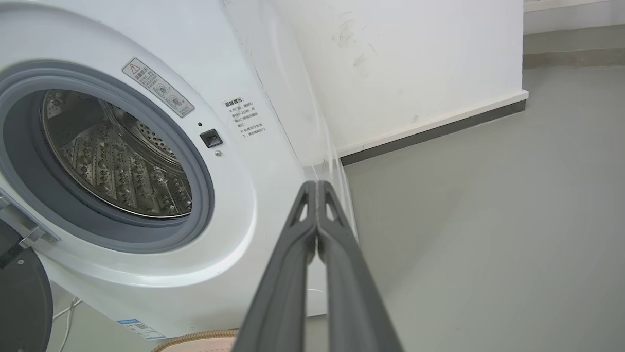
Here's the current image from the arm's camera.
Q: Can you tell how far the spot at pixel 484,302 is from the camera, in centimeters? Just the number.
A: 48.3
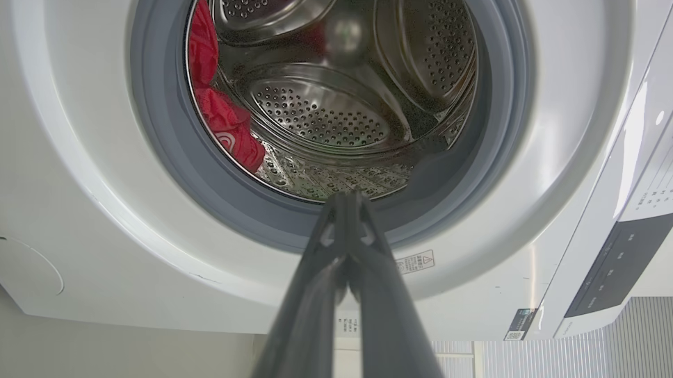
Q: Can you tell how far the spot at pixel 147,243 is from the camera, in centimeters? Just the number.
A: 39.2
